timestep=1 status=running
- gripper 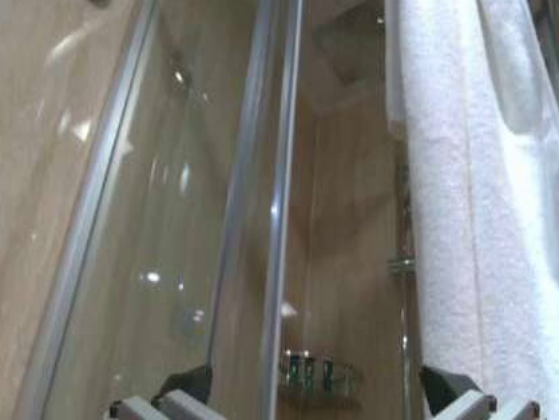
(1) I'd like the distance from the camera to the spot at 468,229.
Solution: 43.7 cm
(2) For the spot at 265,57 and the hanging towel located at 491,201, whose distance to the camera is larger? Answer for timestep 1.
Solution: The spot at 265,57
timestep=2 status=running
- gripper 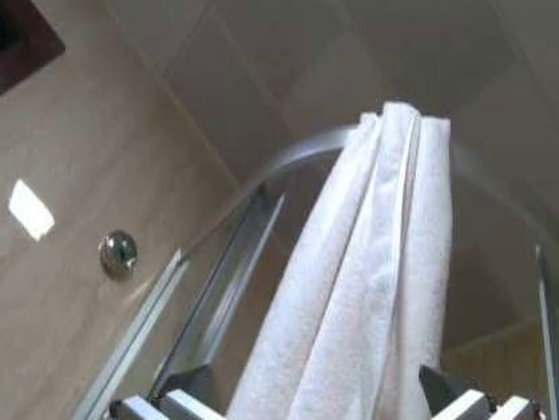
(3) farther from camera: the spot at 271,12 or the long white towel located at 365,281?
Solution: The spot at 271,12
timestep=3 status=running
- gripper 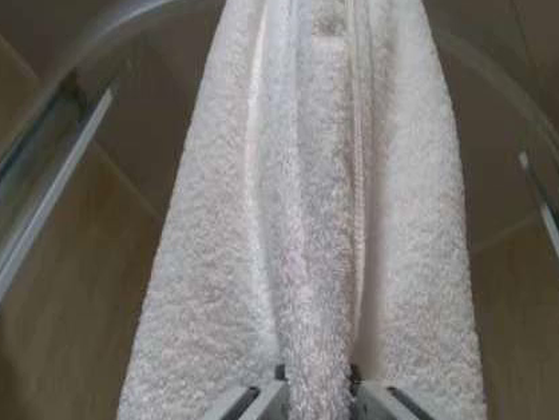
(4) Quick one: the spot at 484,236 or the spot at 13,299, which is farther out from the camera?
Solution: The spot at 484,236
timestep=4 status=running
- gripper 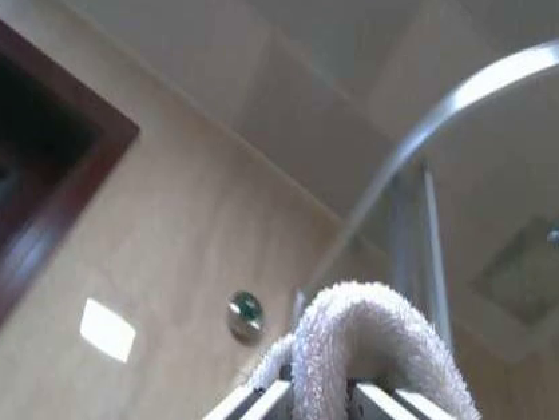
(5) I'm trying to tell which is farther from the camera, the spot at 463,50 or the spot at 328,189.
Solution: The spot at 328,189
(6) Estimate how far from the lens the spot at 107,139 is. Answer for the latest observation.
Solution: 112.4 cm
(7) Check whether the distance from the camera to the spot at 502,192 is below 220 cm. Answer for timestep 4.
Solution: Yep
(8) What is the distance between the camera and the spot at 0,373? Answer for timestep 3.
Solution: 73.5 cm
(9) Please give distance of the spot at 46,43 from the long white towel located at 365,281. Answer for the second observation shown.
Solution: 110.4 cm
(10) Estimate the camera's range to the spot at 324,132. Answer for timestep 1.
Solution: 184.3 cm
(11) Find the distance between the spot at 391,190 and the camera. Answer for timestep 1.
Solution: 151.9 cm
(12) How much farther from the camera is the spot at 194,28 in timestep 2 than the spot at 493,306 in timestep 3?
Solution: 32.6 cm
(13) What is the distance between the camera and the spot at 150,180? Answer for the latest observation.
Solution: 111.7 cm
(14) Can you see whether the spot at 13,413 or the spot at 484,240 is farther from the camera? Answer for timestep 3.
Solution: The spot at 484,240
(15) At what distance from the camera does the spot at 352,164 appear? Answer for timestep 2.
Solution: 70.9 cm
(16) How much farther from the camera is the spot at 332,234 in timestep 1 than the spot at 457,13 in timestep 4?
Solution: 52.4 cm
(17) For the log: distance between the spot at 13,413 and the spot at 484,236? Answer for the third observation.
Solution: 102.3 cm
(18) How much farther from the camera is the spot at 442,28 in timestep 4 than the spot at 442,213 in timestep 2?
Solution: 46.4 cm
